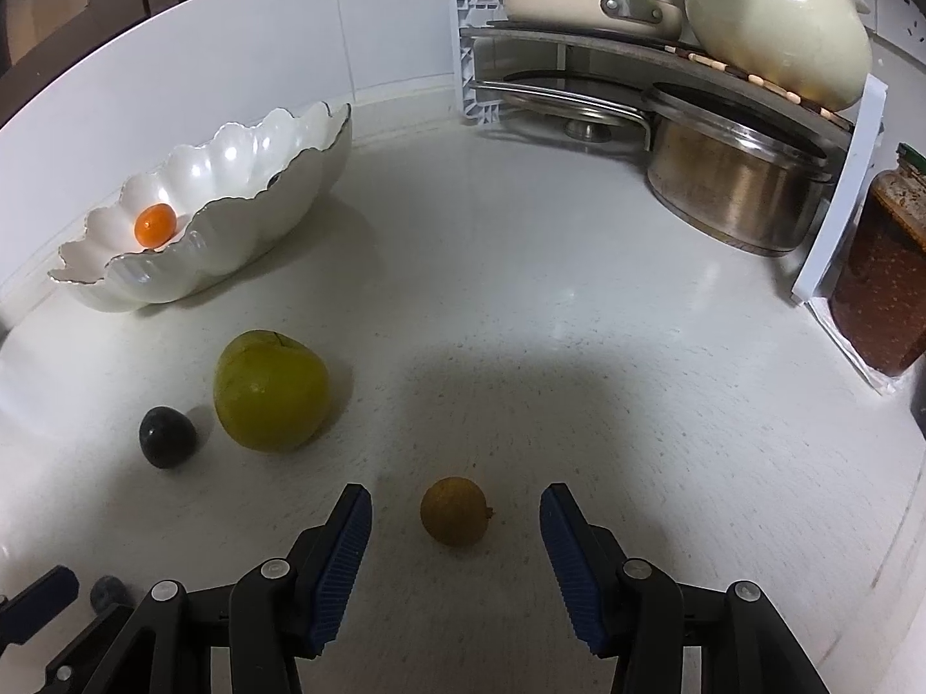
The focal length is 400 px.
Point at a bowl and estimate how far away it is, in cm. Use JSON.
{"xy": [238, 227], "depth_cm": 18.8}
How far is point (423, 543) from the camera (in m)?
0.132
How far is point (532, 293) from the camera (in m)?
0.206
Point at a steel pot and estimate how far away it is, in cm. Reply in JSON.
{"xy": [734, 194], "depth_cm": 20.4}
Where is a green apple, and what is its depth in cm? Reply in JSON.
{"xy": [271, 389], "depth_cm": 12.8}
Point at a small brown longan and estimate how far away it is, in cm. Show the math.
Pixel: (454, 511)
Edge pixels: (433, 484), (478, 541)
Apparent span = sqrt((478 - 433)^2 + (541 - 484)^2) = 73 px
Real span ≈ 2.4 cm
Distance = focal length * real span / apparent span = 400 * 2.4 / 73 = 13.2 cm
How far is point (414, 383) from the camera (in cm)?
17.4
